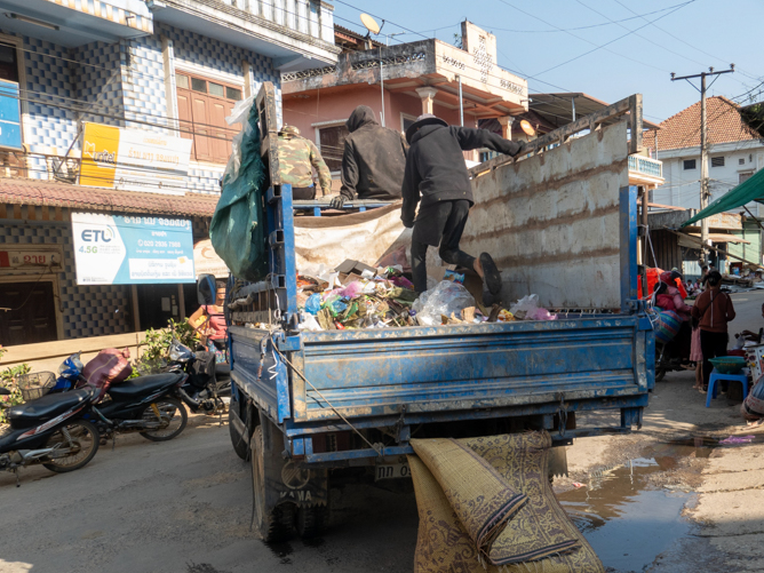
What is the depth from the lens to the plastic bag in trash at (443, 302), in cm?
488.3
